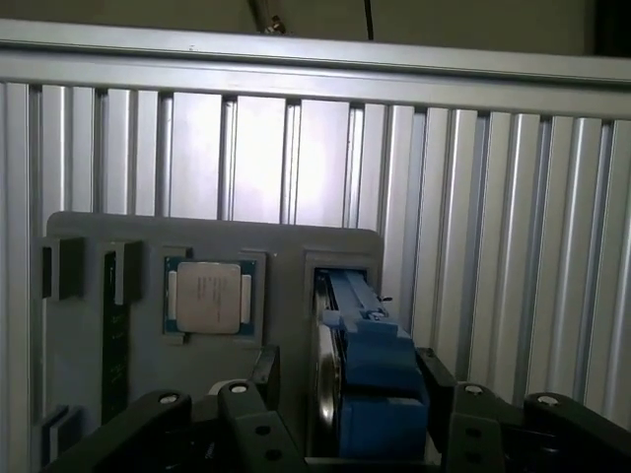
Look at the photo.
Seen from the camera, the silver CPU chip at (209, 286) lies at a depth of 22.2 cm.
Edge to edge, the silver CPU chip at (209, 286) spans 3.7 cm.
